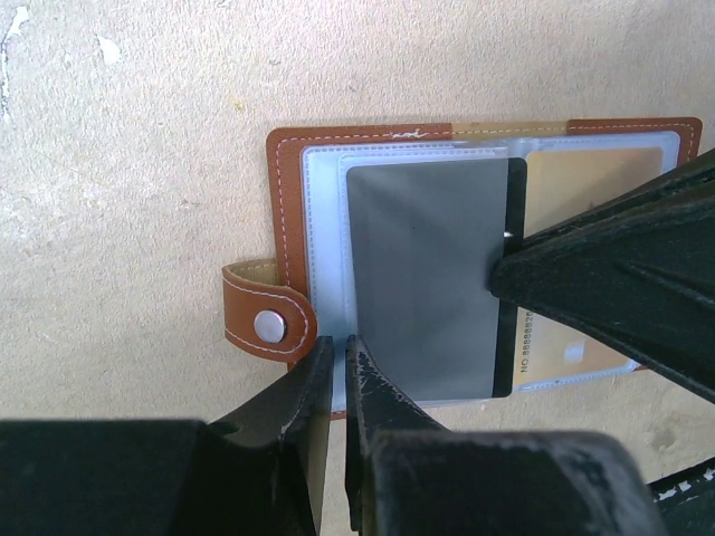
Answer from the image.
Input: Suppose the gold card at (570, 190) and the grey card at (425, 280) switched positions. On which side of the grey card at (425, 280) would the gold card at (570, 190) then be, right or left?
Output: left
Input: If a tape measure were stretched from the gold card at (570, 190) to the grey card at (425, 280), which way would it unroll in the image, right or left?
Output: left
